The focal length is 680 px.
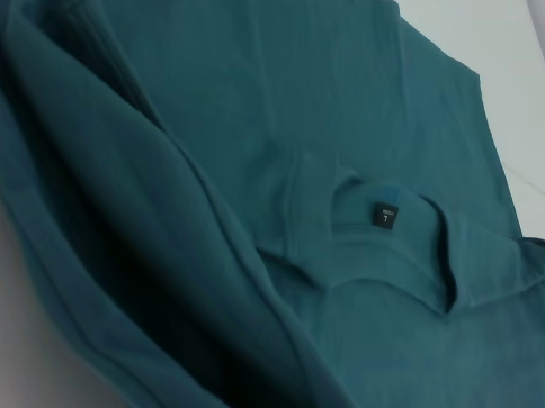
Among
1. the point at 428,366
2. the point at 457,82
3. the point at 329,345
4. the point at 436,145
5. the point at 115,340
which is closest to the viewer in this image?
the point at 115,340

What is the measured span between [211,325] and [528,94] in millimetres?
724

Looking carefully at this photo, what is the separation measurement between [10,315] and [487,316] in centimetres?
37.8

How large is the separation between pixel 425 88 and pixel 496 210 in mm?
125

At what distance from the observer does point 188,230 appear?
248 millimetres

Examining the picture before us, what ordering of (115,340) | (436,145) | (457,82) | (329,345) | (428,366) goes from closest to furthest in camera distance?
(115,340) < (329,345) < (428,366) < (436,145) < (457,82)

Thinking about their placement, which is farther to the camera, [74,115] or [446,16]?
[446,16]

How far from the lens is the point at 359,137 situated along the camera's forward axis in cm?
45.0

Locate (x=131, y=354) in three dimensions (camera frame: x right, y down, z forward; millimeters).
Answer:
(-46, 49, 223)

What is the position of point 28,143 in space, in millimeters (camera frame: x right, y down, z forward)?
(-84, -21, 234)

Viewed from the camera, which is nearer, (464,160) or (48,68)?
(48,68)

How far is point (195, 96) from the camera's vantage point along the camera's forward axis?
0.327 meters

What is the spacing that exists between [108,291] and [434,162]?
352 mm

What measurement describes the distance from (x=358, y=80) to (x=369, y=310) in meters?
0.173

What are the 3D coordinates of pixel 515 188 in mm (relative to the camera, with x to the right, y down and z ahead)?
(238, -16, 687)

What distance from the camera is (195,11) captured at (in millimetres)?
351

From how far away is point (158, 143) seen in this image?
246 mm

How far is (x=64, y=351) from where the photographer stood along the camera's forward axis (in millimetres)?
227

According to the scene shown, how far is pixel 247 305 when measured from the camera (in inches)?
10.04

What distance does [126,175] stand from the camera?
0.793ft

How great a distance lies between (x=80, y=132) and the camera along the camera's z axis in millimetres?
237

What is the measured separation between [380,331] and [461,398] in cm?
8.7

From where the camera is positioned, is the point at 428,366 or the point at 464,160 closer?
the point at 428,366
